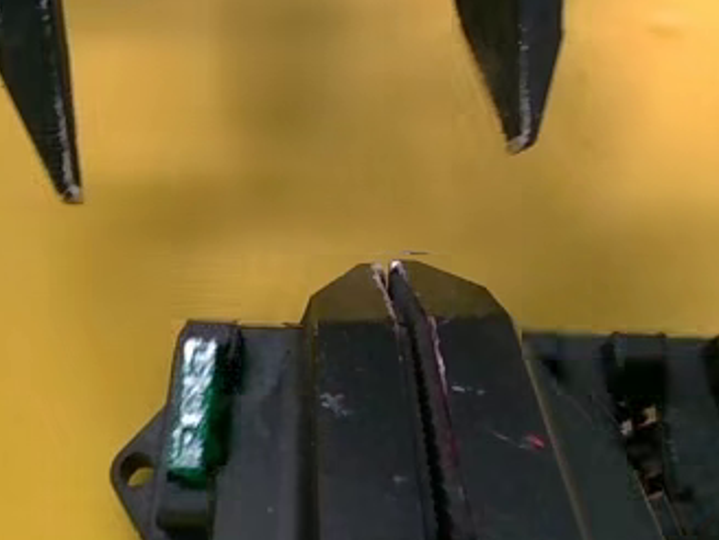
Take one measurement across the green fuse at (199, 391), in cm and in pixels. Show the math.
Real span ≈ 2.1 cm
Endpoints: (191, 486), (204, 339)
Span in pixels = √((204 − 191)² + (486 − 339)²) = 148 px
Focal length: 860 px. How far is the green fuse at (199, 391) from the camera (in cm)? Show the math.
Distance = focal length × real span / span in pixels = 860 × 2.1 / 148 = 12.2 cm
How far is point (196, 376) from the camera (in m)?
0.124
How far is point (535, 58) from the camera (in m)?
0.141
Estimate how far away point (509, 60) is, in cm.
14.4
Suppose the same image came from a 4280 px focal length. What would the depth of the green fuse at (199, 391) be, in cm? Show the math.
Distance = focal length × real span / span in pixels = 4280 × 2.1 / 148 = 60.7 cm
